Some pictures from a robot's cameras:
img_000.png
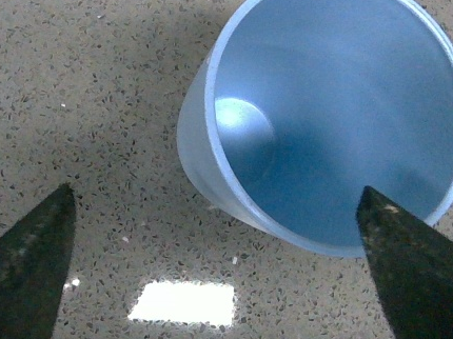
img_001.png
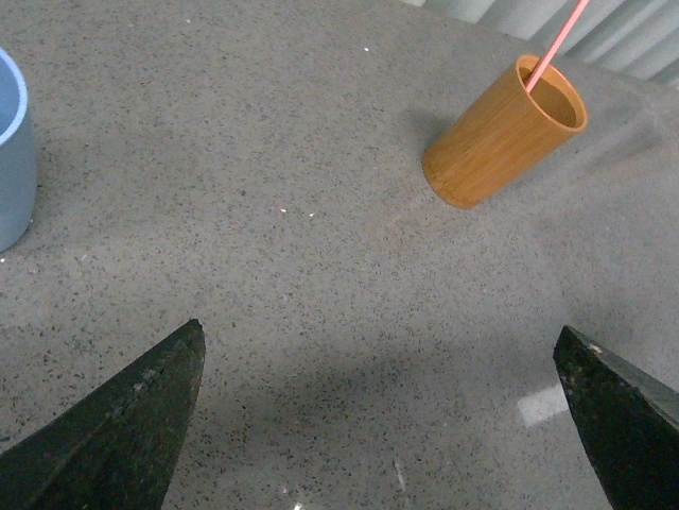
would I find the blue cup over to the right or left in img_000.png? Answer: right
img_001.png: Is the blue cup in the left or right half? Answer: left
